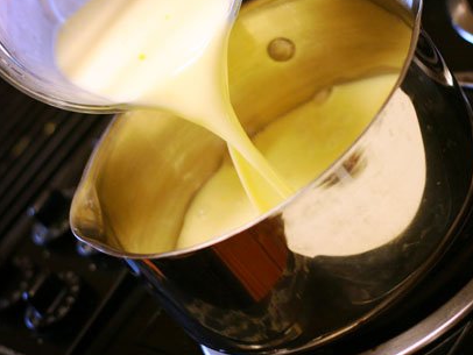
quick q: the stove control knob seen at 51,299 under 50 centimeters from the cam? no
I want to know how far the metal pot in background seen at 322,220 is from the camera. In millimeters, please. about 652 millimeters
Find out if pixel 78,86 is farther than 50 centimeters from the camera yes
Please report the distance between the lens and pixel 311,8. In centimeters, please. about 80.5 centimeters
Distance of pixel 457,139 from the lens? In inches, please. about 27.6 inches
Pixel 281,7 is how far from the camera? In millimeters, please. about 805 millimeters
